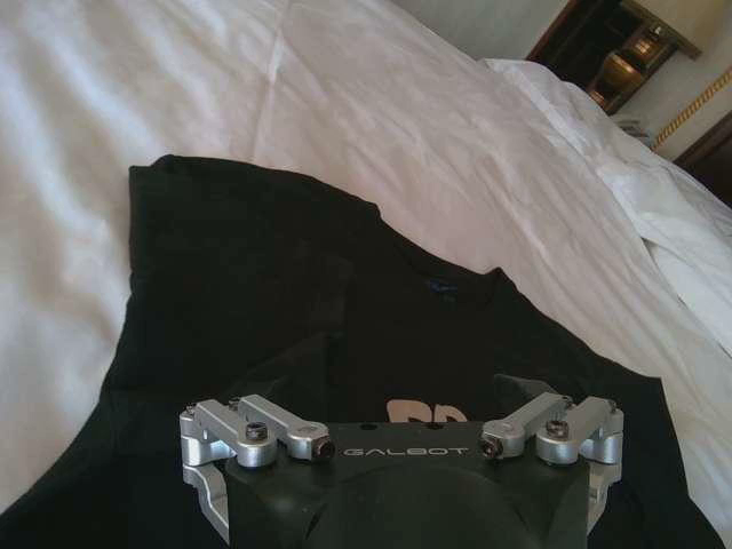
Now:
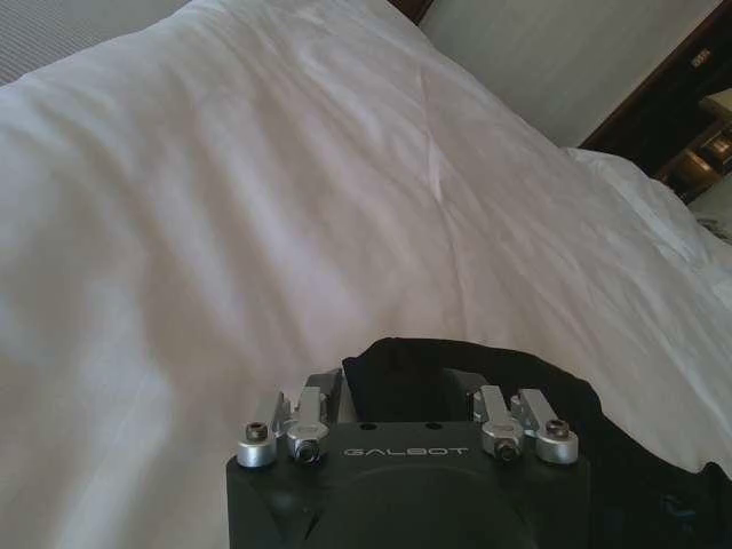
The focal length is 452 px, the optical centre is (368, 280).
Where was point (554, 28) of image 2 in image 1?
out of view
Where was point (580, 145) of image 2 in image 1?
[523, 62]
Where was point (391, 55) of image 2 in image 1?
out of view
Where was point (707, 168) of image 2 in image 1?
[631, 70]
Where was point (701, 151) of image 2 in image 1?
[624, 53]
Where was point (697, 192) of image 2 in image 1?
[625, 98]
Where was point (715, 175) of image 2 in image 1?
[639, 77]
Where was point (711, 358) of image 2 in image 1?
[556, 215]
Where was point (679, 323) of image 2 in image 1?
[530, 188]
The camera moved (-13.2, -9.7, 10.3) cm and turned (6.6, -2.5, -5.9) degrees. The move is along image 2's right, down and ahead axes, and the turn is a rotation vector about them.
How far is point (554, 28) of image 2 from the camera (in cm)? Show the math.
Match in image 1: out of view, so can't triangulate
Estimated depth ≈ 289.7 cm
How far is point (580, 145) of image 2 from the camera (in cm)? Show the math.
Match in image 1: (523, 62)
Lens distortion: small
Corrected for the turn = (523, 62) rotated by (-6.6, 2.5, 5.9) degrees = (556, 137)
Shift in x = 556 - 580 = -24 px
Pixels from centre = 556 - 368 = 188 px
Depth = (focal length × move right - pixels from centre × move ahead) / shift = (452 × (-13.2) - 188 × 10.3) / (-24) = (-5966.4 - 1936.4) / (-24) = -7902.8 / (-24) = 329.3 cm
